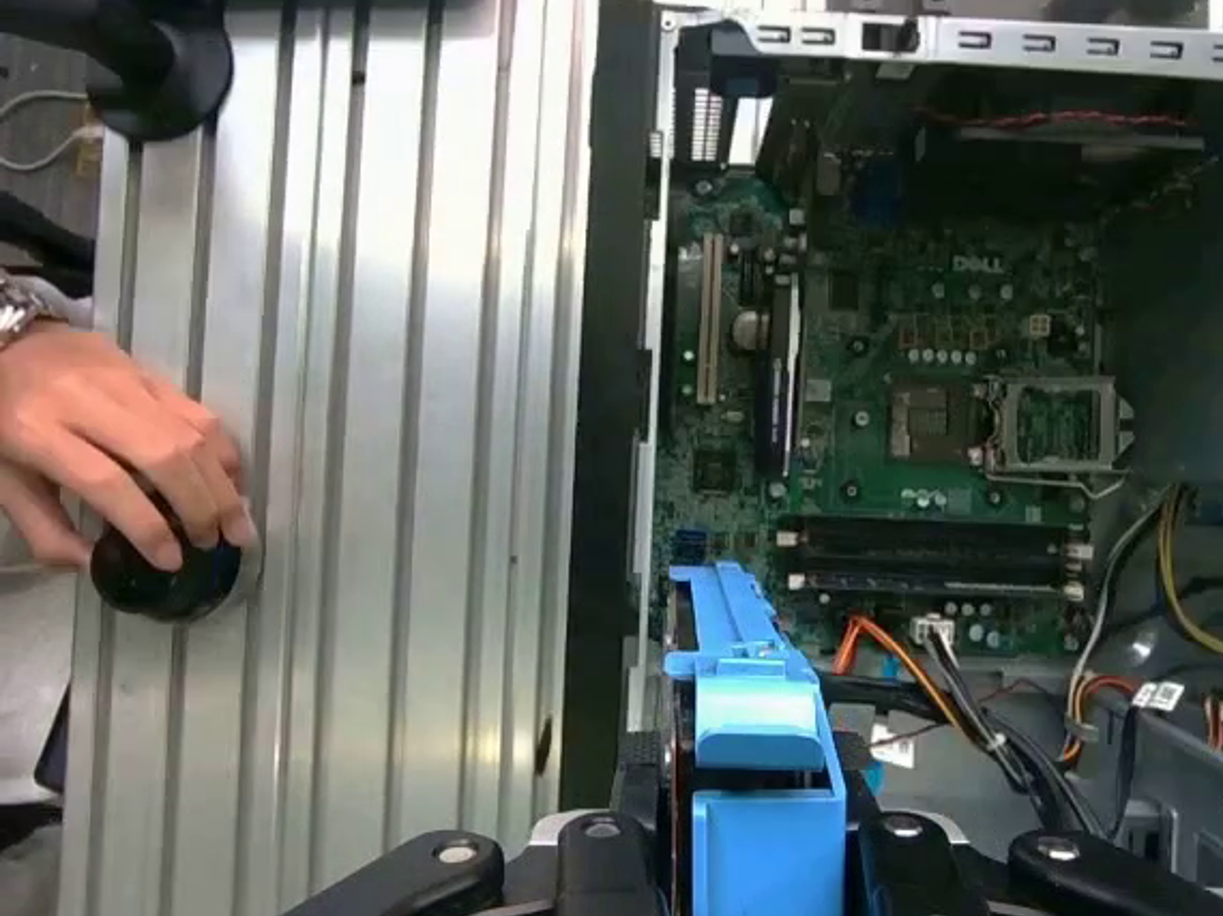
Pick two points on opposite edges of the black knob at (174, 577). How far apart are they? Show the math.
Real span: about 6.3 cm
Opposite edges: (103, 530), (218, 606)
Span in pixels = sqrt((218 - 103)^2 + (606 - 530)^2) = 138 px
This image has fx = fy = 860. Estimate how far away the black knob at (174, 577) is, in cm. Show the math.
Distance = focal length * real span / span in pixels = 860 * 6.3 / 138 = 39.3 cm
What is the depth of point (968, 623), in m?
0.431
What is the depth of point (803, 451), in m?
0.439
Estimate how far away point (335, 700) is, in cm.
45.5
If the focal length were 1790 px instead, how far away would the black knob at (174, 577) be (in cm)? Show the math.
Distance = focal length * real span / span in pixels = 1790 * 6.3 / 138 = 81.7 cm
